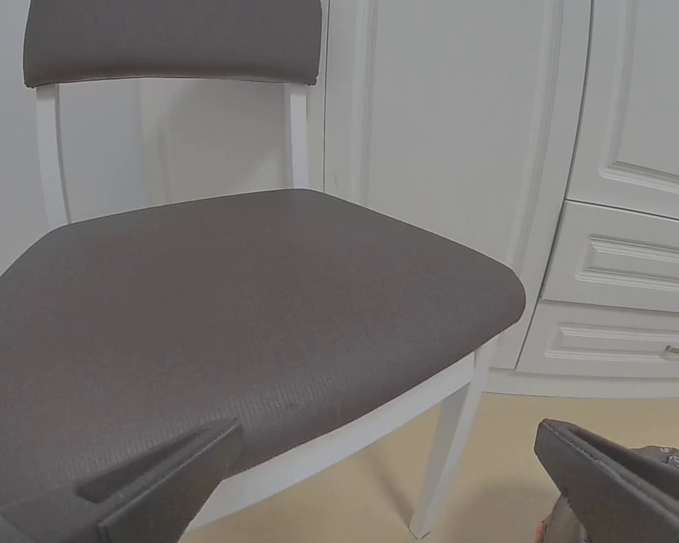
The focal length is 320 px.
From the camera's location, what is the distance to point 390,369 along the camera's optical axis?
14.2cm

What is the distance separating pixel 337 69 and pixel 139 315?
17.95 inches

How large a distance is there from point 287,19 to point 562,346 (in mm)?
742

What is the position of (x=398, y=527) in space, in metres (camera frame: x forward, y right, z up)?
(0.410, 0.078, -0.389)

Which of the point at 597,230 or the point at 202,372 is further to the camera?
the point at 597,230

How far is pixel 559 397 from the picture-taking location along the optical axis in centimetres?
61.1

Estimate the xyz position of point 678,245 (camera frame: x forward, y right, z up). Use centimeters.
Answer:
(38.7, 59.7, 4.3)

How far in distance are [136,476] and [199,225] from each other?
0.860 ft

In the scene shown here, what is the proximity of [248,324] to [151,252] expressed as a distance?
130 mm

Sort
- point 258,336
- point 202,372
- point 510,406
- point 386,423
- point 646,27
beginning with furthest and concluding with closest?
point 510,406, point 646,27, point 386,423, point 258,336, point 202,372

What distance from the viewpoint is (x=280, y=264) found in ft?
0.716

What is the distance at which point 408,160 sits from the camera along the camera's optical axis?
48.7 centimetres

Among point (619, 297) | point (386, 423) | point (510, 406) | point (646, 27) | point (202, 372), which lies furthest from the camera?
point (510, 406)

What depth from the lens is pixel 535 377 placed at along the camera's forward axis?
1.979 ft

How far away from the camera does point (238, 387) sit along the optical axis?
0.122m

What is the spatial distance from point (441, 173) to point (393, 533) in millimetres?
561

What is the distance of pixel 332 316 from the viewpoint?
0.167 m

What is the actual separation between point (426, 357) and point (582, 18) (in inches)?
21.27

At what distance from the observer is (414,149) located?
0.476 m

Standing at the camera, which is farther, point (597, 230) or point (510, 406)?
point (510, 406)

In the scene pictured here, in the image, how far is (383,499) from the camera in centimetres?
45.6

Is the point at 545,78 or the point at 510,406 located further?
the point at 510,406

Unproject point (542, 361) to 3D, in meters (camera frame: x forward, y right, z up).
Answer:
(0.573, 0.409, -0.188)
